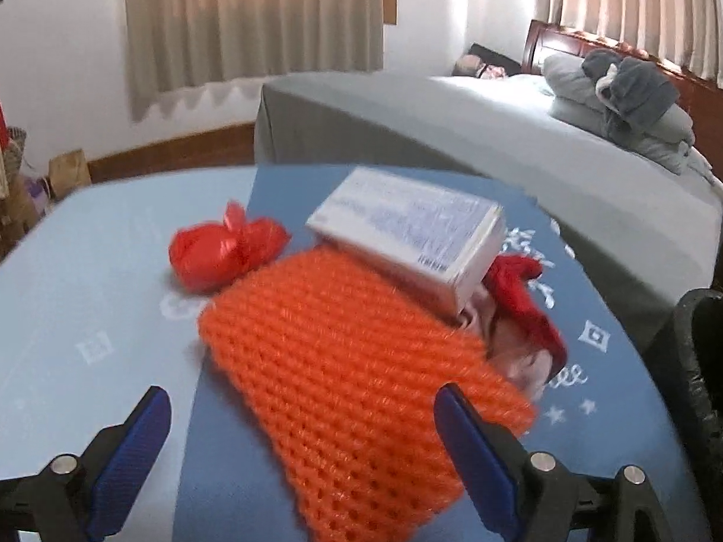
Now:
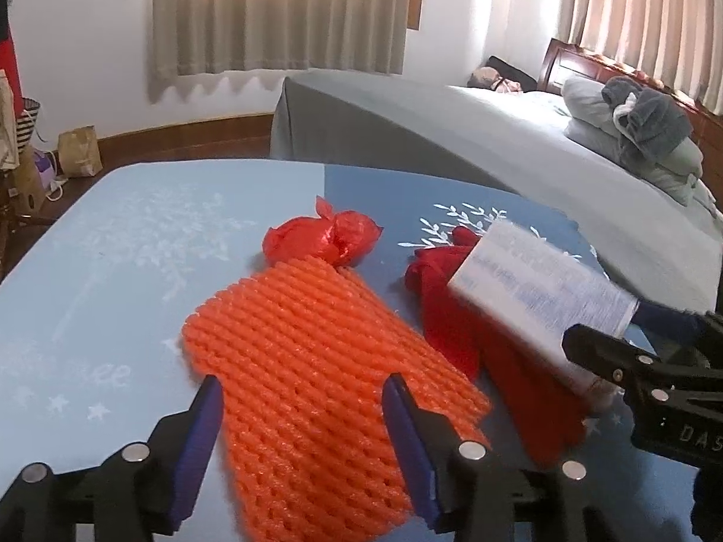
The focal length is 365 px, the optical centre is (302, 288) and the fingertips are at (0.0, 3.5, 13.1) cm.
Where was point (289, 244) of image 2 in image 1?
[193, 255]
